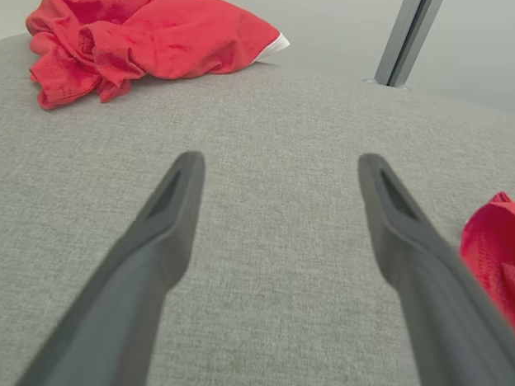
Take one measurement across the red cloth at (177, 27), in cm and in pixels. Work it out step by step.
Actual size ~ 22.2 cm
Edges: (31, 48), (257, 17)
Apparent size = sqrt((257 - 31)**2 + (48 - 17)**2) = 228 px
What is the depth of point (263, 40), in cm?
45.5
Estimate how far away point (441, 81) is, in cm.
79.3
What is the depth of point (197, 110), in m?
0.344
